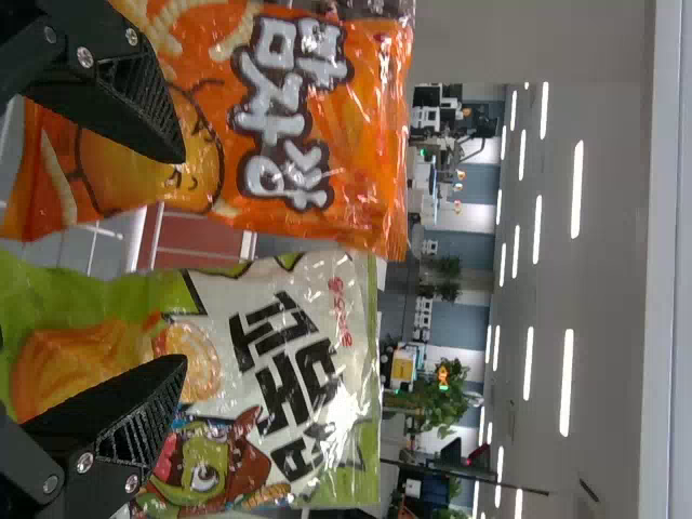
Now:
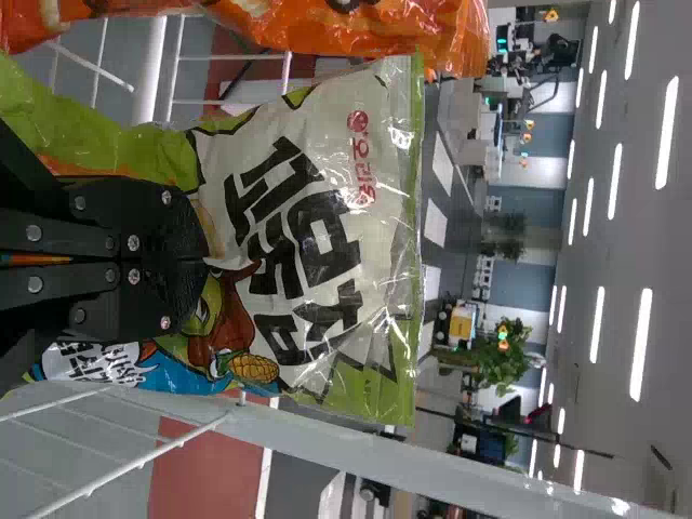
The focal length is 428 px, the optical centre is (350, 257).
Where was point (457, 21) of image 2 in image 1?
[384, 223]
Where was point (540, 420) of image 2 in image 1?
[480, 460]
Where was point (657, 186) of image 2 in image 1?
[572, 236]
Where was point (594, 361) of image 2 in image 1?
[527, 399]
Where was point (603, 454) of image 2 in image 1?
[540, 492]
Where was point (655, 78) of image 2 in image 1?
[565, 140]
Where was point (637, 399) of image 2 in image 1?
[565, 434]
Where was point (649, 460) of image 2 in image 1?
[579, 493]
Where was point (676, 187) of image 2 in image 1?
[587, 238]
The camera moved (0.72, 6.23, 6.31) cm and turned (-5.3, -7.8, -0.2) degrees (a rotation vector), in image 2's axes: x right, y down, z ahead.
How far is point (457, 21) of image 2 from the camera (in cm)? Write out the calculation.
Same point in image 1: (384, 223)
Lens distortion: small
Corrected for the turn = (384, 223) rotated by (5.3, 7.8, 0.2) degrees = (445, 182)
Disparity in y = 182 - 21 = 161 px
Pixels from centre = 182 - 257 = -75 px
Depth = (focal length * move down - pixels from centre * move ahead) / disparity = (428 * 6.23 - (-75) * 6.31) / 161 = (2666.44 - (-473.25)) / 161 = 3139.69 / 161 = 19.5 cm
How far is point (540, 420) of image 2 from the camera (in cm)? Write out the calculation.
Same point in image 1: (480, 460)
Lens distortion: small
Corrected for the turn = (480, 460) rotated by (5.3, 7.8, 0.2) degrees = (539, 423)
Disparity in y = 423 - 420 = 3 px, too small to triangulate
Depth ≈ 522.3 cm
